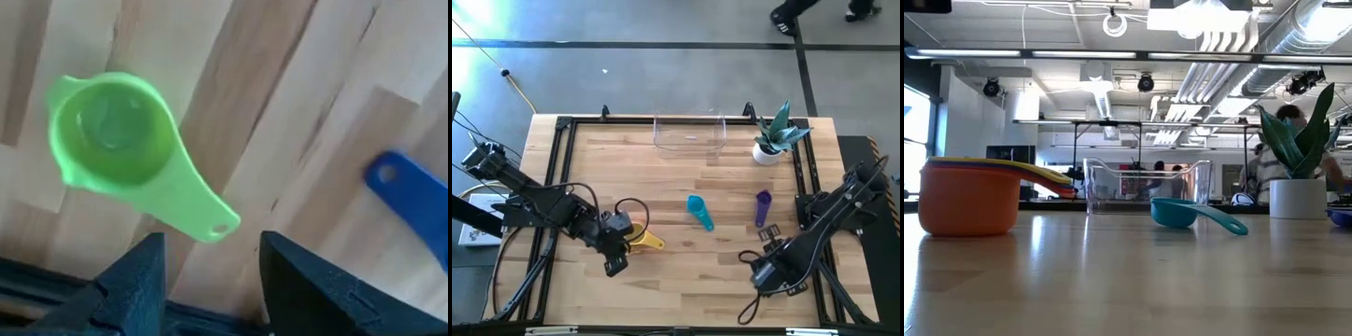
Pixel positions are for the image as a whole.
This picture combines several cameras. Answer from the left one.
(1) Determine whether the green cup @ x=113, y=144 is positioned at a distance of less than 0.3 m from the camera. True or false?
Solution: True
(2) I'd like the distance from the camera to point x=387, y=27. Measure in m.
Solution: 0.229 m
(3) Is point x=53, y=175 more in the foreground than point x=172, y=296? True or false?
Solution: True
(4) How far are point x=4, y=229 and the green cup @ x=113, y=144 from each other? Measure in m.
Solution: 0.103 m
